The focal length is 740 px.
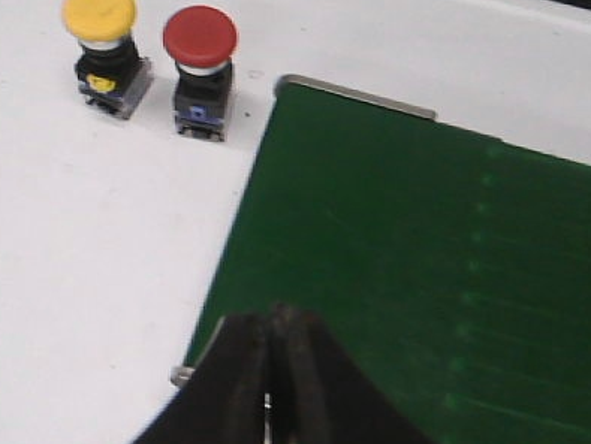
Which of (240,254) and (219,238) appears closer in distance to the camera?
(240,254)

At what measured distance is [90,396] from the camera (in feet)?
1.192

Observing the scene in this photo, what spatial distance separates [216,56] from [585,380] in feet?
0.736

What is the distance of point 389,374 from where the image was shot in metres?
0.310

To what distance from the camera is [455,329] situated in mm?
322

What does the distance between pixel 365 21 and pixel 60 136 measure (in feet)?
0.679

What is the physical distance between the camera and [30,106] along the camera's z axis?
432 mm

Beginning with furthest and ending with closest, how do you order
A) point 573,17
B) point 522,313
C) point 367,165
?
point 573,17 > point 367,165 > point 522,313

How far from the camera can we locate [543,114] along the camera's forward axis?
45.8 cm

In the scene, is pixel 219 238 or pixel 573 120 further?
pixel 573 120

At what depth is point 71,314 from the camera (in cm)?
38.0

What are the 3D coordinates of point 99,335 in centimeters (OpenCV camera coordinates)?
(-10.0, 5.8, 37.7)

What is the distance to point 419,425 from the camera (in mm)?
302

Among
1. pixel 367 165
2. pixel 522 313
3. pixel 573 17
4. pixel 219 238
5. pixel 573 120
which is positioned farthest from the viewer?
pixel 573 17

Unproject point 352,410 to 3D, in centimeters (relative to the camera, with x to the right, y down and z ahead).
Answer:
(0.6, 2.0, 8.2)

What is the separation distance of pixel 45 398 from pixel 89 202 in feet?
0.355

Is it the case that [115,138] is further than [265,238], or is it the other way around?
[115,138]

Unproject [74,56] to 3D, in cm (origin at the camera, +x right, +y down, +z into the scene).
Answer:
(-13.7, -10.3, 45.0)

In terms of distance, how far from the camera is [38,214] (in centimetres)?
40.3

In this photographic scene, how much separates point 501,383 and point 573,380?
3.0 centimetres

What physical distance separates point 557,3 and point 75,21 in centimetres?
31.3

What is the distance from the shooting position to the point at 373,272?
330mm

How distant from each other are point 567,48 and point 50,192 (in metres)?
0.334
